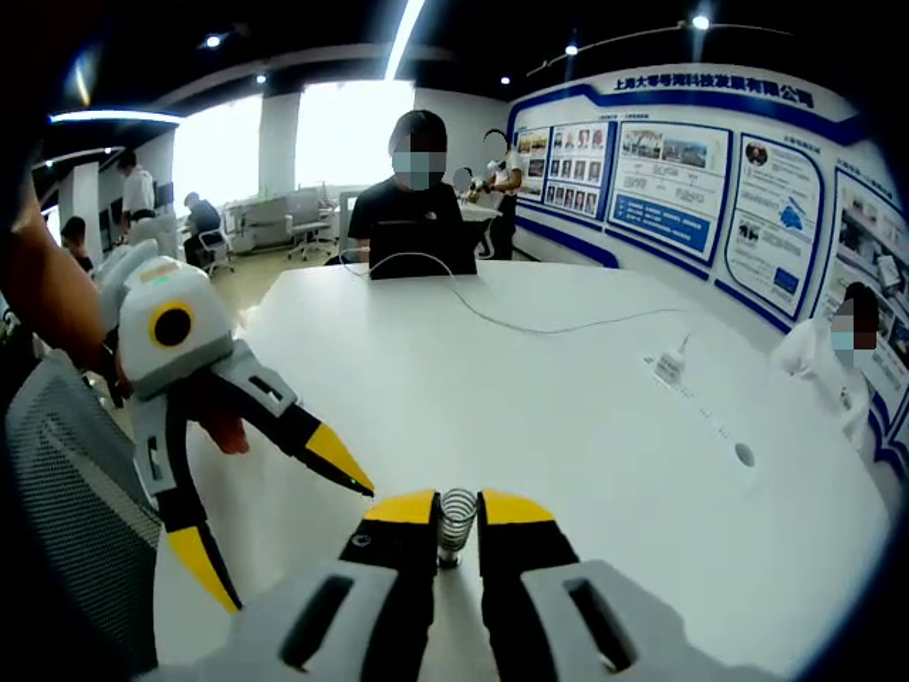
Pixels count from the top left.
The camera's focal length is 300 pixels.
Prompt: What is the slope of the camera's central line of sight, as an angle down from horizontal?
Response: Approx. 30 deg

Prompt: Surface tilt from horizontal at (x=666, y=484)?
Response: Approx. 0 deg

